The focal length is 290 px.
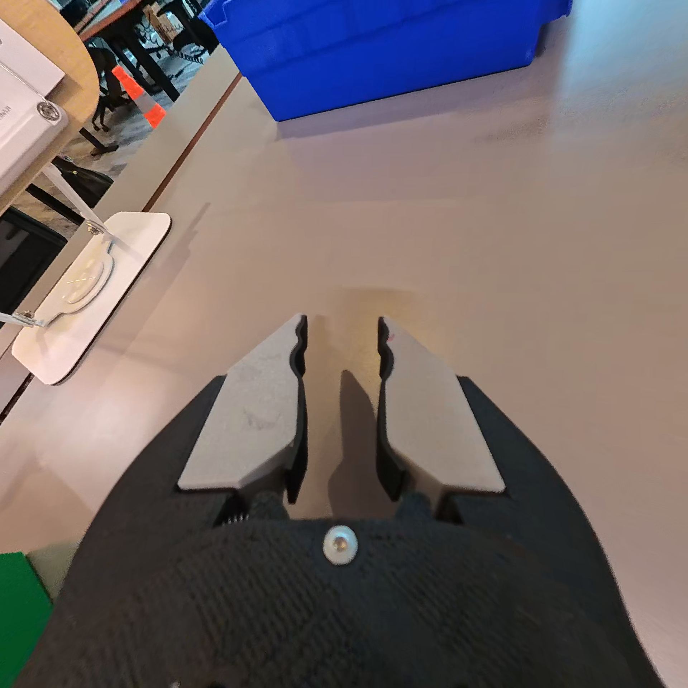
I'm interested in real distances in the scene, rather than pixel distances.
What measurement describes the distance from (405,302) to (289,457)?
0.134 meters

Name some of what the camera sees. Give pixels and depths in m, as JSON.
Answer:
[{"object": "orange cone", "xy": [139, 96], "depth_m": 1.386}, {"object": "blue bin", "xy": [372, 56], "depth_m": 0.250}, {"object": "bare grey table", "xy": [447, 223], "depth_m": 0.194}]

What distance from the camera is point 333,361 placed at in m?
0.184

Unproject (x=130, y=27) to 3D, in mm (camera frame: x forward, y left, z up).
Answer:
(2024, 1494, 2220)

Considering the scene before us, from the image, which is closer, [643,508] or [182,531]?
[182,531]

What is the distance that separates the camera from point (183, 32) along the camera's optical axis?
2.121 m

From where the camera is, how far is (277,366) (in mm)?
98

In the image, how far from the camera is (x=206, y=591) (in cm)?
4.4

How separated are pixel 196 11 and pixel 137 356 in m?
3.100

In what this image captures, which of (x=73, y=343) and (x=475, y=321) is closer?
(x=475, y=321)

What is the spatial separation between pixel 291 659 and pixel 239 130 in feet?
1.598

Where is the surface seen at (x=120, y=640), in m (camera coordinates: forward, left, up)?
(0.040, 0.031, -0.041)

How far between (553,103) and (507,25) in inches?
2.60

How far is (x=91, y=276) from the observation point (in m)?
0.344

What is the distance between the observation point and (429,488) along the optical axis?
0.211ft

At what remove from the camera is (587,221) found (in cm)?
15.8

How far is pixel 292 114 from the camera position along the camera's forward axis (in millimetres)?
330

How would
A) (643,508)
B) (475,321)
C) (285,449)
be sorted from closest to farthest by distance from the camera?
(285,449) < (643,508) < (475,321)
